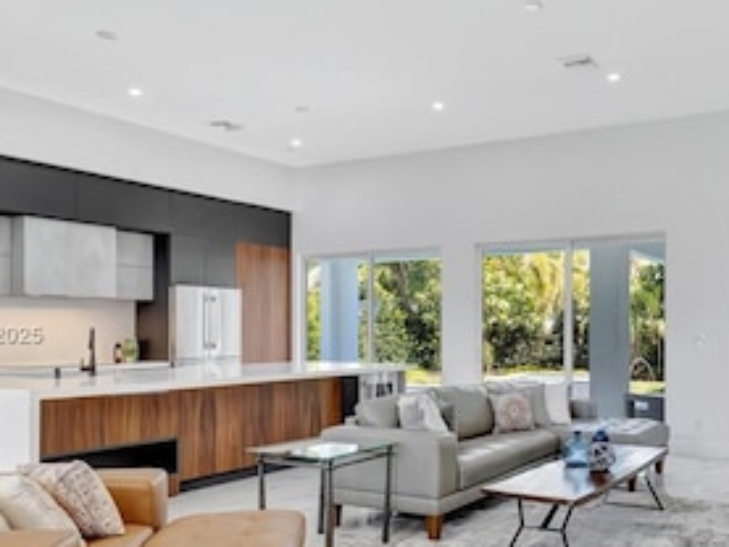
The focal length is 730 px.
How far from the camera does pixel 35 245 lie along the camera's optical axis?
25.1ft

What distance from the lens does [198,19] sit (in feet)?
18.4

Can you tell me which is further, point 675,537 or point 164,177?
point 164,177

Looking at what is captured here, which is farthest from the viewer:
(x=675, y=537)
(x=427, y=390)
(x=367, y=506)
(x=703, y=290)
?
(x=703, y=290)

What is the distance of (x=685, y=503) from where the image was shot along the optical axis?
4.63 metres

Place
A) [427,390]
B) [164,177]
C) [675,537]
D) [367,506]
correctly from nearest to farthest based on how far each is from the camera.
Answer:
1. [675,537]
2. [367,506]
3. [427,390]
4. [164,177]

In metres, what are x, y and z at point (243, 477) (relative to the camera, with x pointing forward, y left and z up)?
(6.40, 0.93, -1.71)

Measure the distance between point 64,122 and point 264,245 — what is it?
261 centimetres

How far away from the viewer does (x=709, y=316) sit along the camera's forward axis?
6512 millimetres

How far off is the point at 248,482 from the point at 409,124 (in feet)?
12.7

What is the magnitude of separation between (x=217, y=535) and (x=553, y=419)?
3668mm

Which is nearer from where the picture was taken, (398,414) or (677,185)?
(398,414)

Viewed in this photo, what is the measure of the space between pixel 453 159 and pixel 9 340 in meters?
4.74

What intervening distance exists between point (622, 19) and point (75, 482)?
4202 mm

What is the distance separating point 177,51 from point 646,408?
531cm

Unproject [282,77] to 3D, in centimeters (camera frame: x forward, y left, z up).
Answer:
(668, 59, 162)

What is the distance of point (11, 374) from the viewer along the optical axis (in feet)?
24.2

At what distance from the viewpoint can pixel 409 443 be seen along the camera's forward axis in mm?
4449

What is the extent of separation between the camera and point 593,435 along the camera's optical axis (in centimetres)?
423

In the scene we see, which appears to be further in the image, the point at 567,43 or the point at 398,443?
the point at 567,43

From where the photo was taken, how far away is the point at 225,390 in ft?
20.4

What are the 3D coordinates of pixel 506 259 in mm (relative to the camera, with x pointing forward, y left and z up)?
(8277, -1656, 159)

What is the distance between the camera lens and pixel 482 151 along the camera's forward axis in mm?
8364
